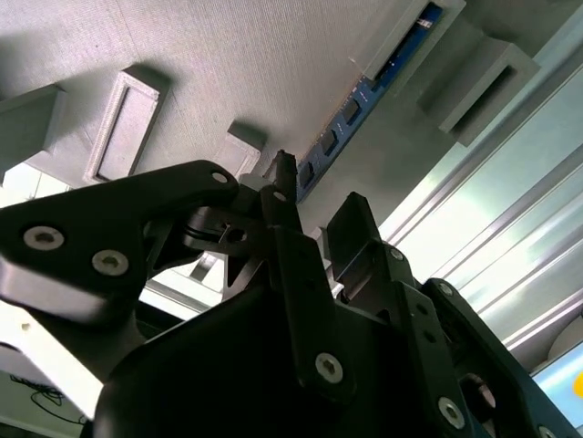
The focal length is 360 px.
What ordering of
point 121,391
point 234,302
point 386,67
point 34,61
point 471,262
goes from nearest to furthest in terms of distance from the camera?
point 121,391 → point 234,302 → point 386,67 → point 34,61 → point 471,262

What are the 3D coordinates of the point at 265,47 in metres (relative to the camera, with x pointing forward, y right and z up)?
(0.143, -0.010, 0.067)

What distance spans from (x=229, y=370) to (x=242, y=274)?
1.66 inches

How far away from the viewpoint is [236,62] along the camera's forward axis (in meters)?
0.147

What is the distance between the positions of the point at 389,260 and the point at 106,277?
0.081m

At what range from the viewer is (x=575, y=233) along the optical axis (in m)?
0.194

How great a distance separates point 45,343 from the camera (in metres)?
0.060

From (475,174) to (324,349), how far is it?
0.481 ft

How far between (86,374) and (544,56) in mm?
191

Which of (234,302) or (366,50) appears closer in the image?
(234,302)

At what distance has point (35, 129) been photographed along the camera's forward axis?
0.154 m

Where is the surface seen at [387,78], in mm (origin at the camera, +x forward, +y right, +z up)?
(124, 34, 48)

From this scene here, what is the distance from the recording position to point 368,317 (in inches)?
3.54

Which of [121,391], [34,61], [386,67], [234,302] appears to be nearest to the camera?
[121,391]

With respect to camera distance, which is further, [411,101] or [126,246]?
[411,101]

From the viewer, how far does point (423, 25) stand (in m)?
0.115

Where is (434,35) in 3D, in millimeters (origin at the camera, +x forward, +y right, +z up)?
(117, 47, 59)

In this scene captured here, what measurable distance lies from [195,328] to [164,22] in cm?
12.5

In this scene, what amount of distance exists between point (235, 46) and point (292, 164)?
5.3cm

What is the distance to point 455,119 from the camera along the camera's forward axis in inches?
5.19

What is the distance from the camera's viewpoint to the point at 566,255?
201 millimetres

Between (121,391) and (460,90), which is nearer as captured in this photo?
(121,391)

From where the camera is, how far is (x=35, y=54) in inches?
5.82
